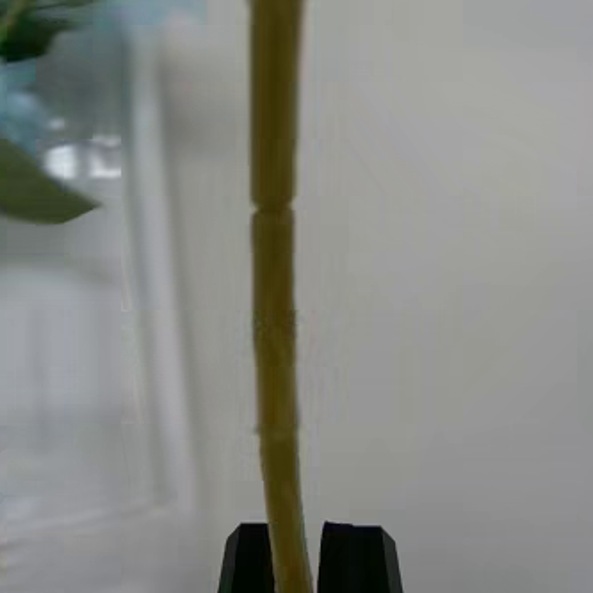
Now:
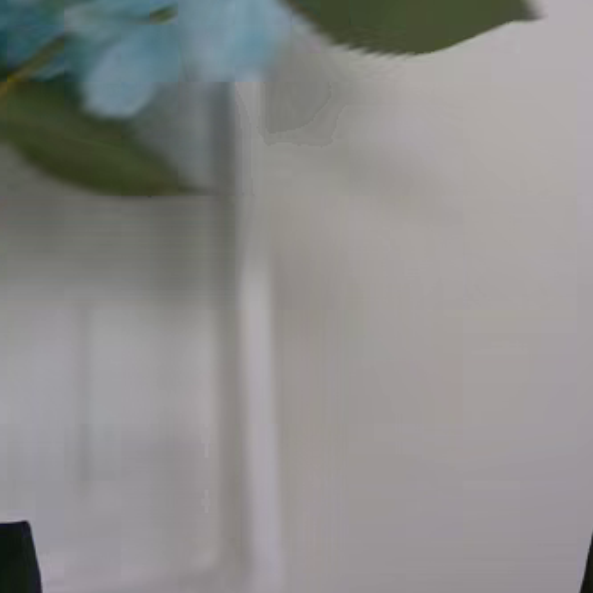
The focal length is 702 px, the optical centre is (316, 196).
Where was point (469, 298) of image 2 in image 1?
[348, 292]
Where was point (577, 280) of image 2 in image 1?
[444, 272]
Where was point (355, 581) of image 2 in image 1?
[264, 521]
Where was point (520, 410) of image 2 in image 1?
[399, 379]
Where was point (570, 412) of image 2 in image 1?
[444, 378]
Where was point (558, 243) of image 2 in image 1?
[424, 243]
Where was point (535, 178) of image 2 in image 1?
[400, 193]
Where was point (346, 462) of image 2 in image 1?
[251, 427]
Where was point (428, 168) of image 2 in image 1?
[307, 192]
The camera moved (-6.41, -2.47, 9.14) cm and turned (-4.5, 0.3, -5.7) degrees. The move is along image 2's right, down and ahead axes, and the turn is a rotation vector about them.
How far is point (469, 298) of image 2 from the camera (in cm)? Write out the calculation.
In image 1: (348, 292)
Lens distortion: small
With the camera's turn undone = (348, 292) rotated by (4.5, -0.3, 5.7) degrees = (337, 239)
Parallax in x = 337 - 469 = -132 px
Pixels from centre = 337 - 316 = 21 px
Depth = (focal length × move right - pixels from centre × move ahead) / parallax = (702 × (-6.41) - 21 × 9.14) / (-132) = (-4499.82 - 191.94) / (-132) = -4691.76 / (-132) = 35.5 cm
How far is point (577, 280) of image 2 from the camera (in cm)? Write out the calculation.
In image 1: (444, 272)
Lens distortion: small
With the camera's turn undone = (444, 272) rotated by (4.5, -0.3, 5.7) degrees = (434, 229)
Parallax in x = 434 - 577 = -143 px
Pixels from centre = 434 - 316 = 118 px
Depth = (focal length × move right - pixels from centre × move ahead) / parallax = (702 × (-6.41) - 118 × 9.14) / (-143) = (-4499.82 - 1078.52) / (-143) = -5578.34 / (-143) = 39.0 cm
